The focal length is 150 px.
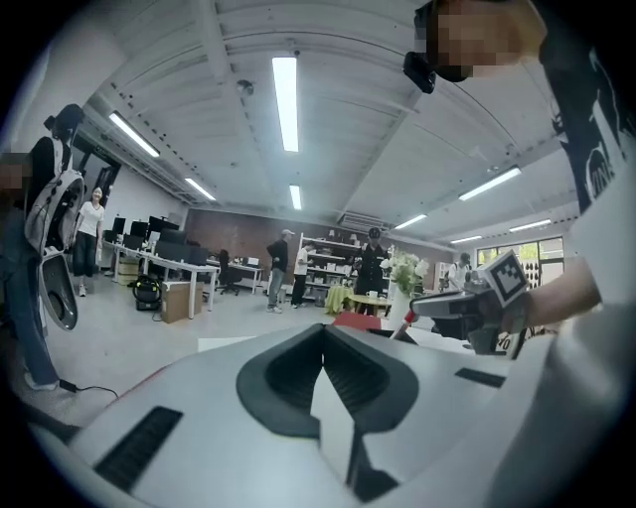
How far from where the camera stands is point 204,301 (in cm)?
244.2

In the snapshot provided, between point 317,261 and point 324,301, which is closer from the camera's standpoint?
point 324,301

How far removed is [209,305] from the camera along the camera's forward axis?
2110mm

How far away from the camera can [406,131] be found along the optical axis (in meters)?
1.502

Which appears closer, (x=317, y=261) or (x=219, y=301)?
(x=219, y=301)

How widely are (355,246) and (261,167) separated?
3.295 metres

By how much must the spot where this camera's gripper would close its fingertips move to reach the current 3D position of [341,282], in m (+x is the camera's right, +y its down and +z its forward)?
(0.618, 0.807, 4.242)

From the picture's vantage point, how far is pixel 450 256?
194.29 inches

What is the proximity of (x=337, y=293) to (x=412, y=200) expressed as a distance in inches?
112.12

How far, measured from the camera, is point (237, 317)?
7.203ft

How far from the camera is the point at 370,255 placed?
205.0 centimetres

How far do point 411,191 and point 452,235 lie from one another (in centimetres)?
333.6

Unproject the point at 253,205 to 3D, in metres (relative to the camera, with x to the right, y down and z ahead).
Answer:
(-2.170, -1.558, 4.572)

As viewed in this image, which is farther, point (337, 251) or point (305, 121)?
point (337, 251)

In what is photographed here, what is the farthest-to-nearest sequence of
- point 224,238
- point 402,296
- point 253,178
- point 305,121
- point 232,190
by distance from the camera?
point 224,238
point 232,190
point 253,178
point 305,121
point 402,296

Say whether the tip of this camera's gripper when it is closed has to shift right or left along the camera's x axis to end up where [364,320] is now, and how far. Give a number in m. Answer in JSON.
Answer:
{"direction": "right", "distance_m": 0.166}

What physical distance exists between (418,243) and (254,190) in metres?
5.632

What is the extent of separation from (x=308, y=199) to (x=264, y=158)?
5.886 feet

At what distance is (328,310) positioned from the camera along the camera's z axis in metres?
3.180

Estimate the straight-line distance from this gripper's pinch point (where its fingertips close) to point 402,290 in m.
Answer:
0.486

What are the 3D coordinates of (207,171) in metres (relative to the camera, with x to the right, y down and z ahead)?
(-2.700, -1.971, 2.829)

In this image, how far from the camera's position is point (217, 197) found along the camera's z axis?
401.6 cm

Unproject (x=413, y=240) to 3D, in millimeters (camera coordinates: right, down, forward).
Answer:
(3324, -449, 4819)

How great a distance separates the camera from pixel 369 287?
203.6cm

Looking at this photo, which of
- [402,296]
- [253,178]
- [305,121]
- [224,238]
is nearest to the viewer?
[402,296]

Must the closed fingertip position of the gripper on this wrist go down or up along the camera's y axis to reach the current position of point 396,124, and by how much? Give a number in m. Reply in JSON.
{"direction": "up", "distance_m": 1.665}

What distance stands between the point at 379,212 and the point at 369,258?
2.712 meters
